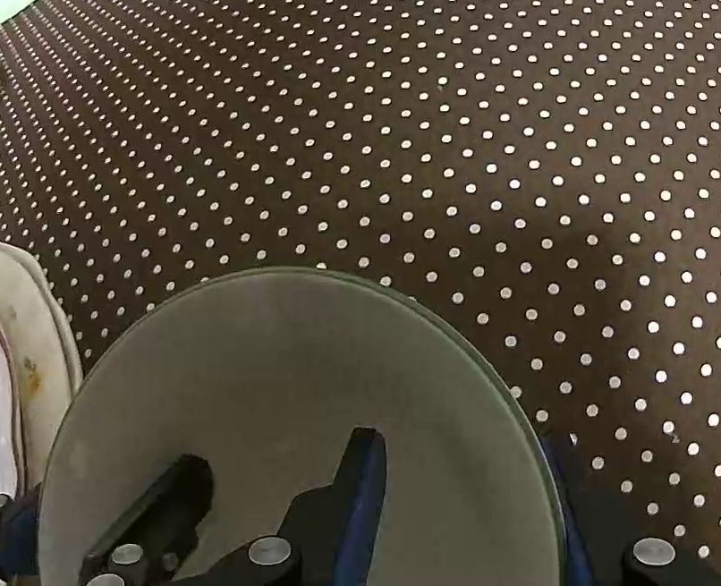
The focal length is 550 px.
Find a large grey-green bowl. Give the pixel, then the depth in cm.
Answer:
(282, 373), 13.4 cm

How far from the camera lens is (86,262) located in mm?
233

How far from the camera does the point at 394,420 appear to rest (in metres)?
0.12

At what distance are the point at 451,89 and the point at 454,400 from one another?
16.1cm

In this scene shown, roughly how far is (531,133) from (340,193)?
79 millimetres

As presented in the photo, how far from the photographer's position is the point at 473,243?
19.0 centimetres

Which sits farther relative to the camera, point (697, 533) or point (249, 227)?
point (249, 227)

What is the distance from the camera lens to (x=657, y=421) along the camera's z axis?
151 mm

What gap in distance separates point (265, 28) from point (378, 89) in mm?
88

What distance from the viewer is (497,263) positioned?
0.607 ft

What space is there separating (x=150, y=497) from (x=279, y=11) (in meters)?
0.25

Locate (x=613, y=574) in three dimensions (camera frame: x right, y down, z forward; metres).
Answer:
(0.036, 0.042, 0.067)

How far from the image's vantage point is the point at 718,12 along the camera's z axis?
210mm

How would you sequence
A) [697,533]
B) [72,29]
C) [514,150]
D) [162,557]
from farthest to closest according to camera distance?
[72,29], [514,150], [697,533], [162,557]

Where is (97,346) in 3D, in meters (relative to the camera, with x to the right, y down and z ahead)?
(-0.112, 0.021, 0.213)

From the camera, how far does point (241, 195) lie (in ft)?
0.73

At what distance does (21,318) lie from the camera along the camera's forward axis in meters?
0.17

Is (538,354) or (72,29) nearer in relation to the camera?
(538,354)
